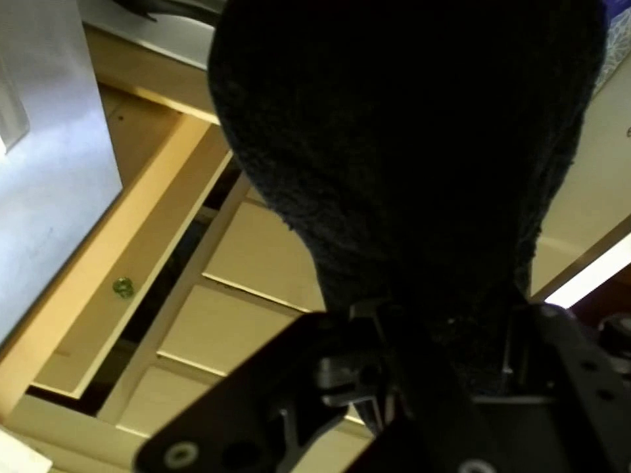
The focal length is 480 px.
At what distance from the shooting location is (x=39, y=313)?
35.2 centimetres

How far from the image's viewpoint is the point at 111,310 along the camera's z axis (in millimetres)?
737

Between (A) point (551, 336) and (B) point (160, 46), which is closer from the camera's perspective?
(A) point (551, 336)

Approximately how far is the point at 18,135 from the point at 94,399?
0.60m

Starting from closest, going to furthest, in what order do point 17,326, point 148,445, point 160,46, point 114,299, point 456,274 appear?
point 148,445, point 456,274, point 17,326, point 160,46, point 114,299

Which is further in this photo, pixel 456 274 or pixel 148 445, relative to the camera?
pixel 456 274

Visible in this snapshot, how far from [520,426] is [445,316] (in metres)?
0.05

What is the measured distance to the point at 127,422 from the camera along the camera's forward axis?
0.75 meters

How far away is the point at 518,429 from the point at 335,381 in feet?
0.15

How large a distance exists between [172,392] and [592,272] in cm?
64.8

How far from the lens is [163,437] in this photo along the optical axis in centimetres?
8.6

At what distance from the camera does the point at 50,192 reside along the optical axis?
0.33 metres

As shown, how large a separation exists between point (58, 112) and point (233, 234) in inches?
24.74

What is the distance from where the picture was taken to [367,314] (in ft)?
0.42

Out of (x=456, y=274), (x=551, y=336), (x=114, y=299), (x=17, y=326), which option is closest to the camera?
(x=551, y=336)

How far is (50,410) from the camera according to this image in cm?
73.4

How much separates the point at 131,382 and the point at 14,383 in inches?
18.11

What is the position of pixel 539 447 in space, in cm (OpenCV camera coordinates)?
(3.9, 3.7, 8.1)

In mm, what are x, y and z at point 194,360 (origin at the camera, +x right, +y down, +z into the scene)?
(-198, 204, 812)

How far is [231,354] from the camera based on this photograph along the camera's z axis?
2.705 feet

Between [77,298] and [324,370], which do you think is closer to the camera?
[324,370]

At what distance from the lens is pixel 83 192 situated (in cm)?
36.9

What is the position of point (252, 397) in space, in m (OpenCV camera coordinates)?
(-0.012, 0.031, 0.094)
